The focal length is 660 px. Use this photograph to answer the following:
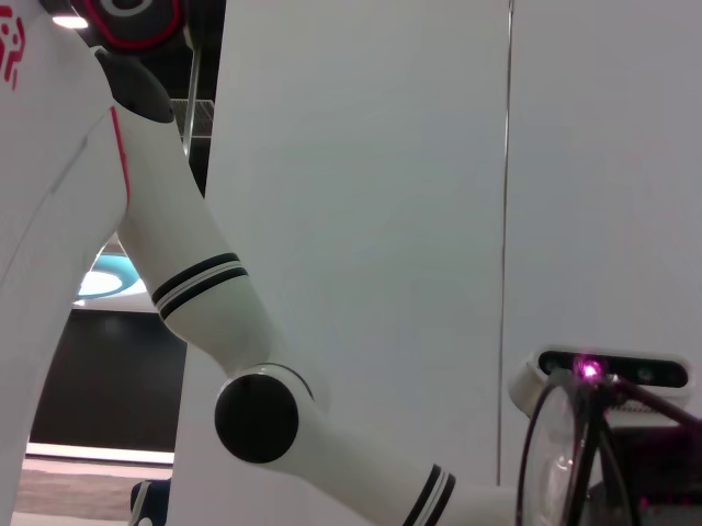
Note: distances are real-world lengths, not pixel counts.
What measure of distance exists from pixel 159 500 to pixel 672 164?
86.7cm

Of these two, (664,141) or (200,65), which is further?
(200,65)

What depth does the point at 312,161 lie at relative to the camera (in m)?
0.793

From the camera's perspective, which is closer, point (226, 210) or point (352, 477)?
point (352, 477)

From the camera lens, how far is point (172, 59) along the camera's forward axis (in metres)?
3.180

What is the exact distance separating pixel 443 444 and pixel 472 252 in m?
0.218

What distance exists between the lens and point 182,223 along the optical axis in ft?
1.394

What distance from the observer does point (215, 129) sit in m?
0.810

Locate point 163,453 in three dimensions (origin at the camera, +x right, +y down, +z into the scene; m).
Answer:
(-0.911, 0.881, 3.136)

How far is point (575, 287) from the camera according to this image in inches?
29.63

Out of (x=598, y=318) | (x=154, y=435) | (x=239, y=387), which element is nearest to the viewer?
(x=239, y=387)

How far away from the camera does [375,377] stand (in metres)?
0.748

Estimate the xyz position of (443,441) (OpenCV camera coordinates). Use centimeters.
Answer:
(9.4, 19.4, 73.6)

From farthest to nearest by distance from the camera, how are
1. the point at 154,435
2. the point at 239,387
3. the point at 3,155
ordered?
the point at 154,435
the point at 239,387
the point at 3,155

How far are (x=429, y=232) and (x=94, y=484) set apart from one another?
2.771 metres

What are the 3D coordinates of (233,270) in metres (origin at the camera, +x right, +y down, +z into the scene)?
(-0.083, 0.003, 0.441)

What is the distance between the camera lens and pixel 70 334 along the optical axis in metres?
3.237

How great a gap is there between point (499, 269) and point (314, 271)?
0.699ft

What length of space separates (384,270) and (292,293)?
4.33 inches

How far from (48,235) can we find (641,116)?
2.222 feet

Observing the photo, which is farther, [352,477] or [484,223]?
[484,223]

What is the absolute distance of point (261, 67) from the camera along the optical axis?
2.688 feet

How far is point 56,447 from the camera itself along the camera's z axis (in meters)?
3.166
